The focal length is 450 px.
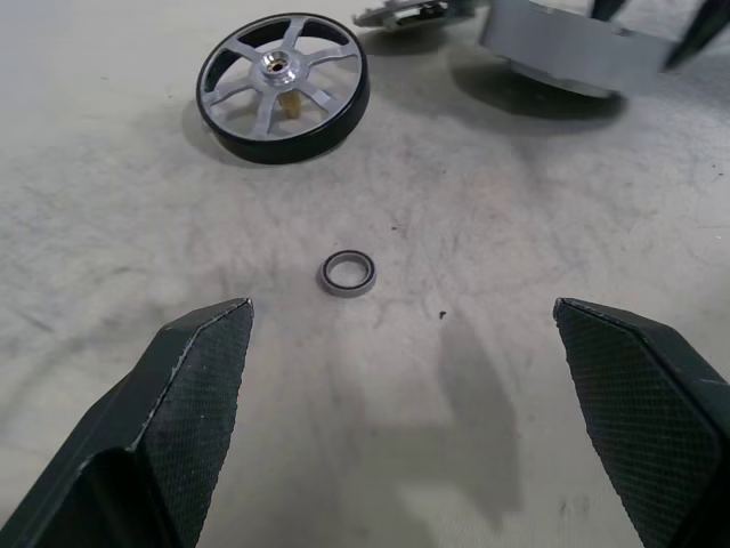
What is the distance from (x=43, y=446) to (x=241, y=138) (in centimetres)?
13.5

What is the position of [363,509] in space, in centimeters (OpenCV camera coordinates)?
(-0.2, 6.1, 11.7)

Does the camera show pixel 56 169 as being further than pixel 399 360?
Yes

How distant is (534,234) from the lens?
17.7 centimetres

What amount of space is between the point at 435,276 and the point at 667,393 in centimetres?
10.2

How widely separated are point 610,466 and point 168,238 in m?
0.16

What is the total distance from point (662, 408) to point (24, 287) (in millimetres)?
197

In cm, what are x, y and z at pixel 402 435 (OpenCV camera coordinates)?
(0.9, 4.6, 13.0)

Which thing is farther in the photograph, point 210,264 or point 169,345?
point 210,264

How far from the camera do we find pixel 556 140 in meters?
0.21

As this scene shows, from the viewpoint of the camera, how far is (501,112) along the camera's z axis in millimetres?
229

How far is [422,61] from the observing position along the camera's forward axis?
260 millimetres

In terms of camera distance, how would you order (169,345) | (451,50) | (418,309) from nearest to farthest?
1. (169,345)
2. (418,309)
3. (451,50)

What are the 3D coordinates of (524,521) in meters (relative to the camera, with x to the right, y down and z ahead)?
(0.040, 0.063, 0.116)

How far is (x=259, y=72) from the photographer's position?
205mm

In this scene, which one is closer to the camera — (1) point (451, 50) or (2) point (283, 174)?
(2) point (283, 174)

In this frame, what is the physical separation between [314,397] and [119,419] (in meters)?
0.08

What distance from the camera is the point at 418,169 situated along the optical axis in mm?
202

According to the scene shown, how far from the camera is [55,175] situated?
20.3cm

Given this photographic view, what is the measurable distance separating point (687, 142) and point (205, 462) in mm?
251

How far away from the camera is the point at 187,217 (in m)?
0.18

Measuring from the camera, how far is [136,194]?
0.19 metres

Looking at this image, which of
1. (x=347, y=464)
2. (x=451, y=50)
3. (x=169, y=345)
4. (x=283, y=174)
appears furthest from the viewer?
(x=451, y=50)
